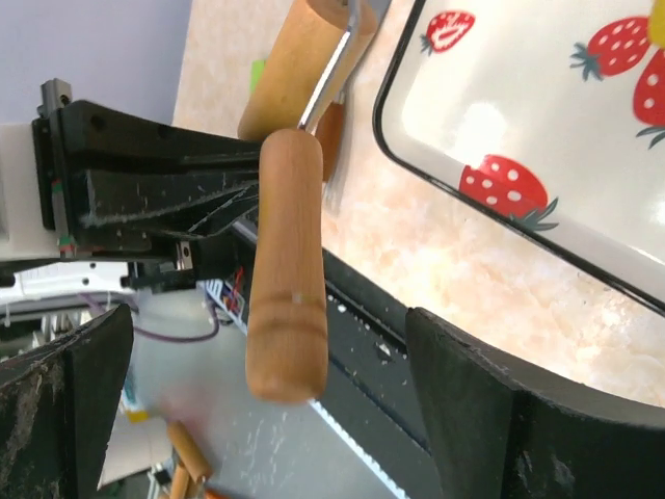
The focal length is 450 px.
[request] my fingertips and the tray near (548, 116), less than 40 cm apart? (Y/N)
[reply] Y
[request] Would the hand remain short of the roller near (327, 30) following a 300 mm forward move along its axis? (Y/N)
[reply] N
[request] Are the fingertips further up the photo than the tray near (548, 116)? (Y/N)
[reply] N
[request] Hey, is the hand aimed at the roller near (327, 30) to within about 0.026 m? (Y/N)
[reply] N
